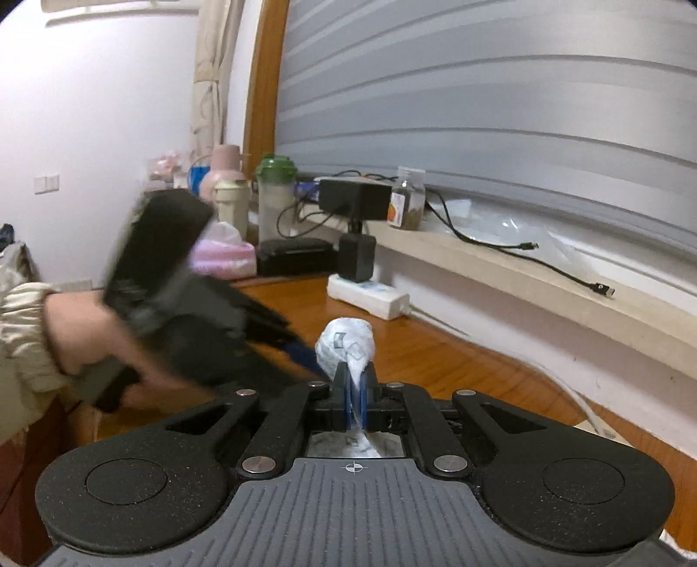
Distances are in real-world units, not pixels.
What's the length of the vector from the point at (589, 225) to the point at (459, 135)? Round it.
24cm
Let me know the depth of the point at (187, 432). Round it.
7cm
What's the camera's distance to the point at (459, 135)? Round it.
44cm
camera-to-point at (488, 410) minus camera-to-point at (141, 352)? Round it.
-9cm
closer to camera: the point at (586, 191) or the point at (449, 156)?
the point at (586, 191)
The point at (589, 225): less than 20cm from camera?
no
